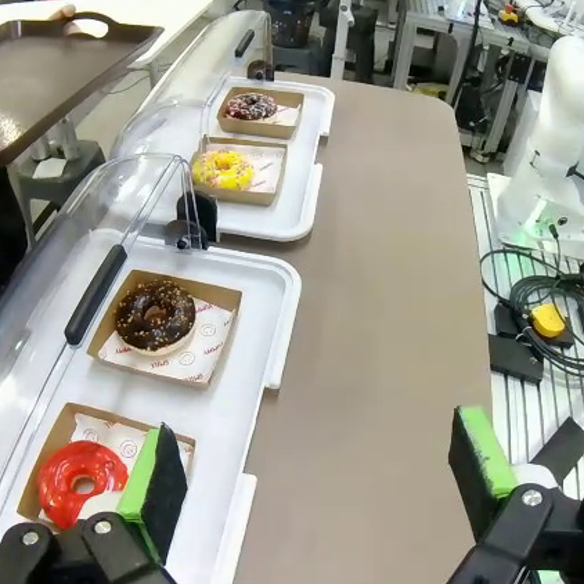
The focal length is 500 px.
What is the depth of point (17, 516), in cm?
40.1
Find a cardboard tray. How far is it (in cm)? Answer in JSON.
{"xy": [288, 98], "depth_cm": 91.6}
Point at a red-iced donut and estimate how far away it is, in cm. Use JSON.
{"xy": [78, 461], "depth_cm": 42.9}
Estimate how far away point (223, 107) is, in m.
0.86
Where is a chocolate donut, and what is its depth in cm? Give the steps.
Pixel: (155, 316)
Opposite edges: (129, 344), (184, 289)
Size in the image = √((184 − 129)² + (344 − 289)²) = 78 px
Actual size ≈ 8.8 cm
Depth = focal length × actual size / size in the image = 500 × 8.8 / 78 = 56.4 cm
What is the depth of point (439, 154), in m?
0.86
